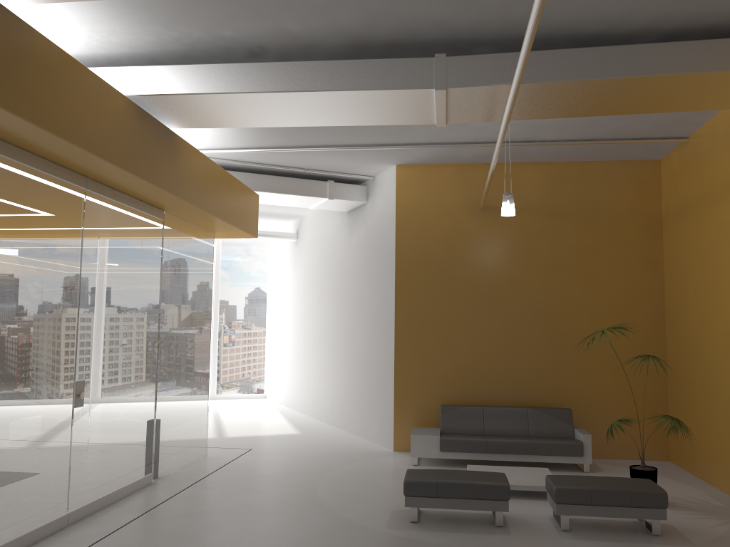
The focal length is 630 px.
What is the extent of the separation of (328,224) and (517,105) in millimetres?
7319

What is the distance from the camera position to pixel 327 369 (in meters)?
12.7

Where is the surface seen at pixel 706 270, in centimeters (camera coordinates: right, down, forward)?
(428, -4, 794)

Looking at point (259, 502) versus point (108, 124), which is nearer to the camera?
point (108, 124)

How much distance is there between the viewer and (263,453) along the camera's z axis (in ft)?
30.9

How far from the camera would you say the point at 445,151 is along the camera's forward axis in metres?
9.35

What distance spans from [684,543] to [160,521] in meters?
4.78

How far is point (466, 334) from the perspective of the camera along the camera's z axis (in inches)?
384

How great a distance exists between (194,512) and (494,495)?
296 cm

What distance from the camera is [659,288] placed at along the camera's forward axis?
31.0ft

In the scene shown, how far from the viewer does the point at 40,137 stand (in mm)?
4866

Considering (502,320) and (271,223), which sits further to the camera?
(271,223)

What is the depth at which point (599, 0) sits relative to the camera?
5.08 m

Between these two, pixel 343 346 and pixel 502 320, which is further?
pixel 343 346

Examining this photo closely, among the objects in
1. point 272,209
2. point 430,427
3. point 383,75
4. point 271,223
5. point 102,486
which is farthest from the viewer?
point 271,223

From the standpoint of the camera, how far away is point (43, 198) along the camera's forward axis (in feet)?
18.0

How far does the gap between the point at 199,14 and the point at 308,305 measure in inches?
360

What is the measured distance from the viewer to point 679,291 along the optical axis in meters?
8.84

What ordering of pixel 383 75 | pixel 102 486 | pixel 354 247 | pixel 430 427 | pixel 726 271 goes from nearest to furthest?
pixel 383 75 < pixel 102 486 < pixel 726 271 < pixel 430 427 < pixel 354 247

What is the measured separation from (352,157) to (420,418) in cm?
416

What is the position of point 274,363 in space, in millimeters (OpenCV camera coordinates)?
(-2374, 2355, 16509)

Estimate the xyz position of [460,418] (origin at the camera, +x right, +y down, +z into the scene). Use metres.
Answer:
(1.39, 2.12, 9.22)

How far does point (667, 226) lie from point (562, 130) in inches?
95.3
